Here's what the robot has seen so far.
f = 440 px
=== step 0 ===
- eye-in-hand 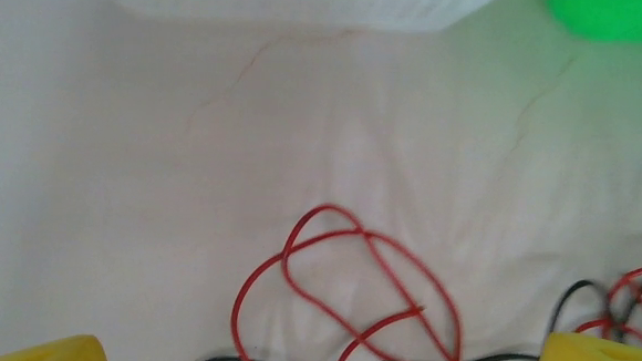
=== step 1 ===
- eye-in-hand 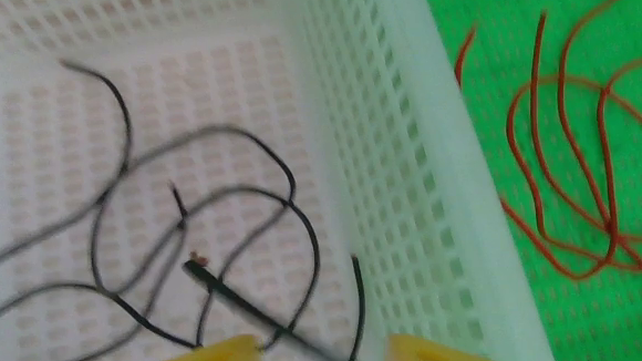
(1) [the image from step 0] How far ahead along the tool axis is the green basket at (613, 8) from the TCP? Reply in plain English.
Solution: Along the gripper's pointing direction, the green basket at (613, 8) lies ahead of the fingertips by 17.7 cm.
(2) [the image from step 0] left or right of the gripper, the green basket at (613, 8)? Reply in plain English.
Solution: To line up with the green basket at (613, 8), the gripper must shift right.
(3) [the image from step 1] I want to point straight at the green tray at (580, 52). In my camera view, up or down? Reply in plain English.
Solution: The gripper, to aim squarely at the green tray at (580, 52), must move in the image up.
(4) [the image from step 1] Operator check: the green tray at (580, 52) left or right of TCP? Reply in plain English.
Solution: Relative to my fingers, the green tray at (580, 52) is on my right.
